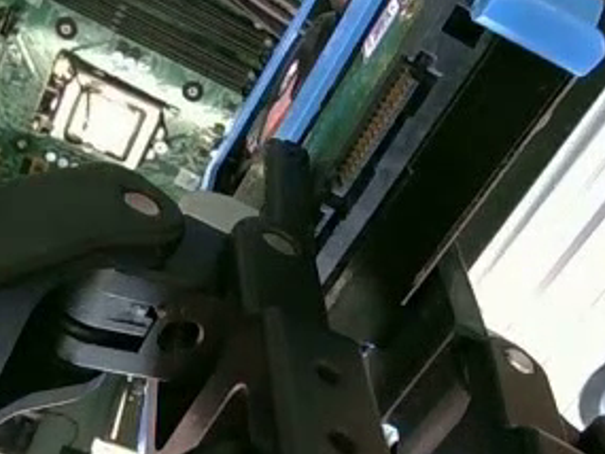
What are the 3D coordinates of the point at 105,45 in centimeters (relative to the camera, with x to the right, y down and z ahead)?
(-10.6, -9.7, 45.7)

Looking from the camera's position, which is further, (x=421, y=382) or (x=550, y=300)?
(x=550, y=300)

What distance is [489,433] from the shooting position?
0.355 feet

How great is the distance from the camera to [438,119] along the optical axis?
12.6 centimetres

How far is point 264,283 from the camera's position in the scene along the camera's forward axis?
4.12 inches

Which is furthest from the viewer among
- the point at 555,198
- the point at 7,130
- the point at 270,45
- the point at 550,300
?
the point at 550,300

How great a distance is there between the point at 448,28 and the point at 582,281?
45.6 cm

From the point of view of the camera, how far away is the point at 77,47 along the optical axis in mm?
457

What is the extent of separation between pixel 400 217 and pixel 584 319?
46.6cm

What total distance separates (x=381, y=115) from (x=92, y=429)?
1.176 feet

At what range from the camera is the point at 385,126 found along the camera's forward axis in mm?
130

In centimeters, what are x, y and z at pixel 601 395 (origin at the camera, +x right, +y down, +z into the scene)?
(20.8, 11.7, 58.0)

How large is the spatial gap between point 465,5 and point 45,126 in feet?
1.292

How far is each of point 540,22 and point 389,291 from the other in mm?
47

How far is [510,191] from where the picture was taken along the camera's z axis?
0.323 meters

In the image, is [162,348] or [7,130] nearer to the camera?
[162,348]

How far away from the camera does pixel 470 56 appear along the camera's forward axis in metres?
0.122

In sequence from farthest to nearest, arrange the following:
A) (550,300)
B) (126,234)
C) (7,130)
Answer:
(550,300) > (7,130) > (126,234)

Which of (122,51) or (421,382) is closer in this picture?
(421,382)

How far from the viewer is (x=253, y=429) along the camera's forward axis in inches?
3.33

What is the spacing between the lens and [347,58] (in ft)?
0.485

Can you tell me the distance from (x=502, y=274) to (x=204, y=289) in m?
0.457

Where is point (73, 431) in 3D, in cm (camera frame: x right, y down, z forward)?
(-12.0, 10.7, 42.9)
